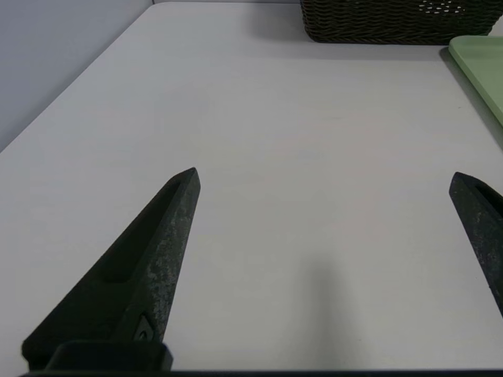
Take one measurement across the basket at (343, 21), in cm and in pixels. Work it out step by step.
Actual size ≈ 23.5 cm
Opposite edges: (303, 22), (495, 22)
Size in pixels = 495 - 303 = 192 px
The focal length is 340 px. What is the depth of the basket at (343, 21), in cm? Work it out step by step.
Depth = focal length * actual size / size in pixels = 340 * 23.5 / 192 = 41.6 cm
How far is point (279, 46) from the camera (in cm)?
43.1
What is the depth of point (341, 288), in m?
0.192
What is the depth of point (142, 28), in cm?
47.8
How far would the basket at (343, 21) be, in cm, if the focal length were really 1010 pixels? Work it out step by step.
Depth = focal length * actual size / size in pixels = 1010 * 23.5 / 192 = 123.6 cm
